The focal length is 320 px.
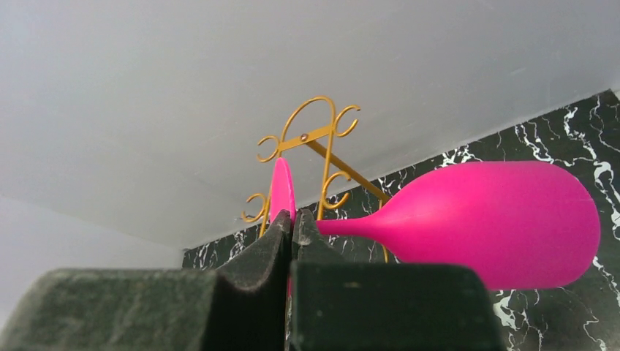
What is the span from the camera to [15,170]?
68.7 centimetres

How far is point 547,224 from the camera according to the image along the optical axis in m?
0.162

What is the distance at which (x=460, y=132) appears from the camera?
1.866ft

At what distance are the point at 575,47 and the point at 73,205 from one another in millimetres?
1080

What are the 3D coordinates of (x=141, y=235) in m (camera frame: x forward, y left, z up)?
(0.966, 0.518, -0.175)

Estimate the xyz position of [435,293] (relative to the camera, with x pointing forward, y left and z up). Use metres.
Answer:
(0.032, -0.013, -0.012)

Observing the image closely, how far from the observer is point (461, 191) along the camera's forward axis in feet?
0.550

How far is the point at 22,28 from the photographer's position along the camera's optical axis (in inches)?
16.75

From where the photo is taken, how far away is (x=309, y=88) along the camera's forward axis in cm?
49.9

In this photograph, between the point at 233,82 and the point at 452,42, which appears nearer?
the point at 452,42

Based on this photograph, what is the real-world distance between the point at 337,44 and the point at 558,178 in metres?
0.333

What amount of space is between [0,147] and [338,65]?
68.4 centimetres

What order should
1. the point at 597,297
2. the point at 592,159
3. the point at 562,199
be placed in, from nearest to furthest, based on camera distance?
the point at 562,199, the point at 597,297, the point at 592,159

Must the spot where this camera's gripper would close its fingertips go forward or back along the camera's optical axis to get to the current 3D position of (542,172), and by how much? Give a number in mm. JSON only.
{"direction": "forward", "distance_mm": 29}

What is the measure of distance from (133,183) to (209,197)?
0.174m

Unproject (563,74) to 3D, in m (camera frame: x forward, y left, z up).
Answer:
(0.461, -0.372, 0.154)

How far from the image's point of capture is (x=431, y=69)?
1.519 ft

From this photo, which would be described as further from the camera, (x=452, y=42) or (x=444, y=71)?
(x=444, y=71)

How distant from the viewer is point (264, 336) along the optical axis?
6.1 centimetres

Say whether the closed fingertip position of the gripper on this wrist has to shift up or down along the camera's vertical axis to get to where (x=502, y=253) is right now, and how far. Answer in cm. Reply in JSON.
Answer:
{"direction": "down", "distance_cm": 2.1}

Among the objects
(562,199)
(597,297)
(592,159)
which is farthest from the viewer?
(592,159)

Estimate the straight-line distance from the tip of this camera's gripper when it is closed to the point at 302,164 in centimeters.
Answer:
51.5

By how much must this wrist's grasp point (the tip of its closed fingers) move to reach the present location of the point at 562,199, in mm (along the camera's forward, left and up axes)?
(19, -143, 7)

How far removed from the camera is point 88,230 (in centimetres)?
87.1

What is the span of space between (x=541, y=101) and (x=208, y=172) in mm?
636

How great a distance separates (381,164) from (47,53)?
582 millimetres

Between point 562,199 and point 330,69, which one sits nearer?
point 562,199
